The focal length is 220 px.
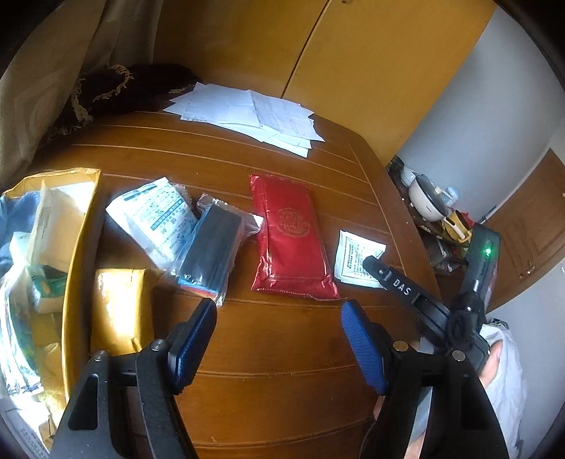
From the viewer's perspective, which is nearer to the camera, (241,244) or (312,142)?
(241,244)

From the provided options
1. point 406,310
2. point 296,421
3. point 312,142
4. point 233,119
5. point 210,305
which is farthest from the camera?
point 312,142

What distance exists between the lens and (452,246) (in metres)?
1.29

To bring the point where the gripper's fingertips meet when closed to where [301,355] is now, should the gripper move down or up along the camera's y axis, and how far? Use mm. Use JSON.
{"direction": "down", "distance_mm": 64}

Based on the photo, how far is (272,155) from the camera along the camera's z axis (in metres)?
0.33

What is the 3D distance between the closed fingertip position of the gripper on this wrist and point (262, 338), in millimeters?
62

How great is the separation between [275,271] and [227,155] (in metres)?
0.20

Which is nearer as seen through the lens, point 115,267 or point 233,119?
point 115,267

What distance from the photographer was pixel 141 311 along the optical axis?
0.392 feet

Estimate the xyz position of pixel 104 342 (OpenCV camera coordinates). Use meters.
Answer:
(-0.123, 0.070, 0.103)

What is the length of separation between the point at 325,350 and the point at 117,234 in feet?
0.75

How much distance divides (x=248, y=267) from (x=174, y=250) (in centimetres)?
7.2

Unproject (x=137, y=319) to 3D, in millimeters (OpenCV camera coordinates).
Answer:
(-93, 50, 114)

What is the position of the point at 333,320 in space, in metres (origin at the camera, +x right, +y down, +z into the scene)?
(0.055, 0.077, 0.205)

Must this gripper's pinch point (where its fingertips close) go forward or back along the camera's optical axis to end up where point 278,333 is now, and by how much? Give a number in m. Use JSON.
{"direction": "forward", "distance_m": 0.048}

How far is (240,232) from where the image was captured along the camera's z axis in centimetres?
19.8

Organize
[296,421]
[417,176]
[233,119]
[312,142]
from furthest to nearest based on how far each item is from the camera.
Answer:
[417,176], [312,142], [233,119], [296,421]

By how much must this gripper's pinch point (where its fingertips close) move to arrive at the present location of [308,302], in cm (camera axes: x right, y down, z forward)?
(2.9, 2.3, 7.6)

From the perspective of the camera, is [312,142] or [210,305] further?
[312,142]

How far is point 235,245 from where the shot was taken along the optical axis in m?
0.19

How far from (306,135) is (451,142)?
148.2cm

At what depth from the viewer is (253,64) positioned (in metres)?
0.42

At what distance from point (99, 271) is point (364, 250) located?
0.29 metres

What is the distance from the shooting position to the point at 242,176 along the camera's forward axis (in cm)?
27.5

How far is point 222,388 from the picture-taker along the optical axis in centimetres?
13.6

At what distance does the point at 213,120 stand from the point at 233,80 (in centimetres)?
24.2

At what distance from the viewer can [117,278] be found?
0.389 feet
